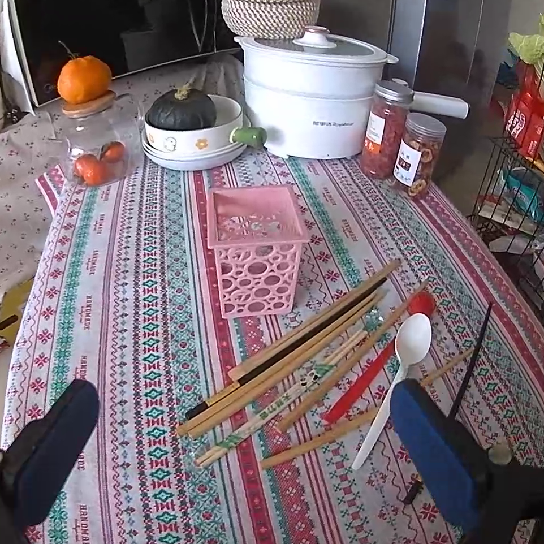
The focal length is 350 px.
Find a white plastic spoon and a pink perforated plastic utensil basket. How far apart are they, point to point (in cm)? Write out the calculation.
White plastic spoon: pixel (414, 336), depth ≈ 29.9 cm
Pink perforated plastic utensil basket: pixel (259, 270), depth ≈ 28.3 cm
Difference in the image plane ≈ 16.0 cm
Depth difference = 29.9 − 28.3 = 1.6 cm
Total distance = √(difference in the image plane² + depth difference²) = √(16.0² + 1.6²) = 16.1 cm
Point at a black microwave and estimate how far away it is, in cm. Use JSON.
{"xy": [140, 7], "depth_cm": 44.3}
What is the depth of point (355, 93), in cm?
41.2
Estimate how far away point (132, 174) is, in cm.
49.6
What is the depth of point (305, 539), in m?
0.196
